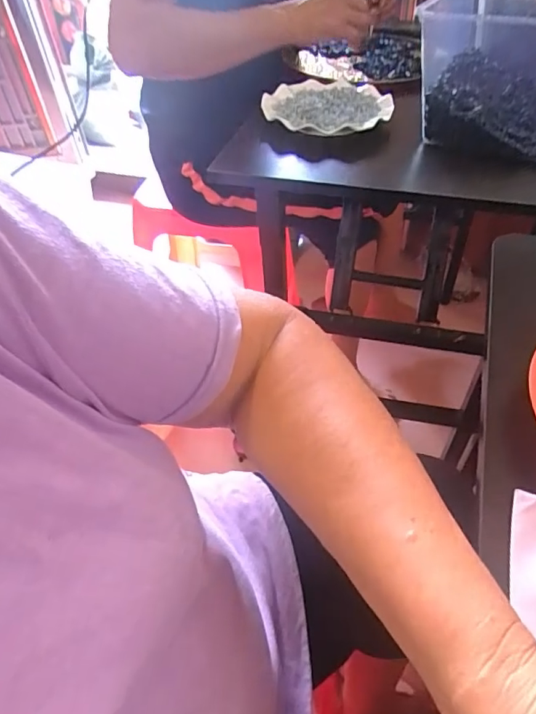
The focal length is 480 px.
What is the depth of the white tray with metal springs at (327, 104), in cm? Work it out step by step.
Opposite edges: (260, 103), (393, 112)
Actual size ~ 19.2 cm
Size in pixels = sqrt((393 - 260)**2 + (112 - 103)**2) = 133 px
Depth = focal length * actual size / size in pixels = 480 * 19.2 / 133 = 69.3 cm
